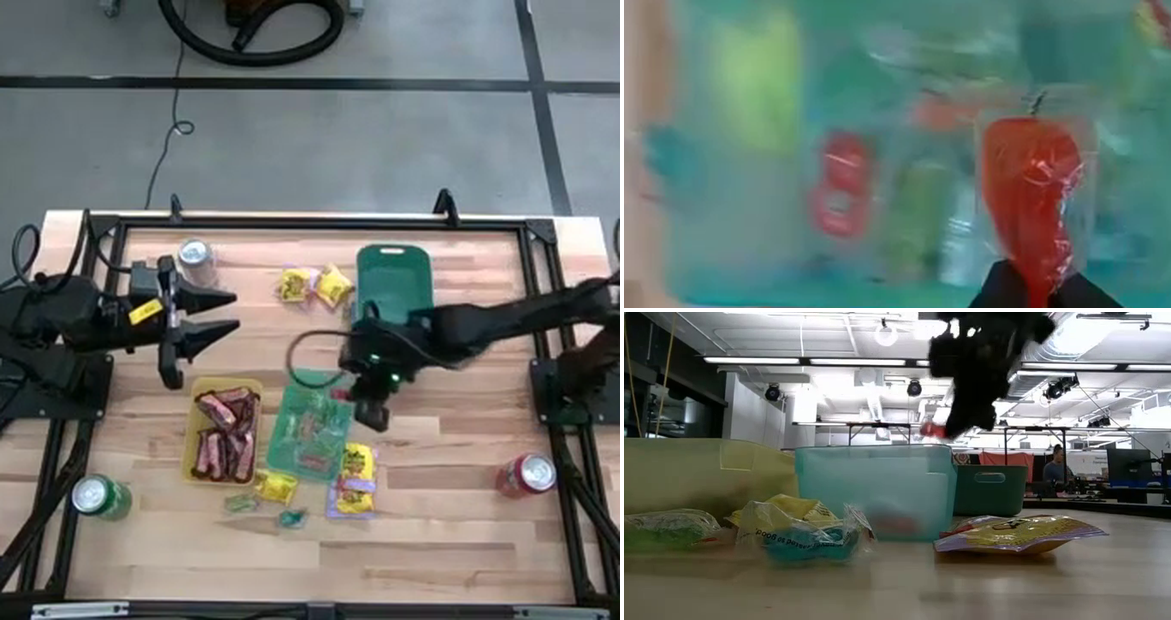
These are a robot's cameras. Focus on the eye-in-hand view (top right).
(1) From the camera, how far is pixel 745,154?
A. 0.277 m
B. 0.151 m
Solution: A
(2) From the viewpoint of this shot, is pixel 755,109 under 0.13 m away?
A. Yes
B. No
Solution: B
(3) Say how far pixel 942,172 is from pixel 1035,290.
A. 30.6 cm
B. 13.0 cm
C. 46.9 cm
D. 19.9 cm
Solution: B
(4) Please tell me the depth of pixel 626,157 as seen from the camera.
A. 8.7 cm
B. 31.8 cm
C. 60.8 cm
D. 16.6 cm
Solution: B
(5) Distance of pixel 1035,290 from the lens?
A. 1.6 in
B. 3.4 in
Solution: B
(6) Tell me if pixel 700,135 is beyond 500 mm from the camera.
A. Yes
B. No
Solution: B
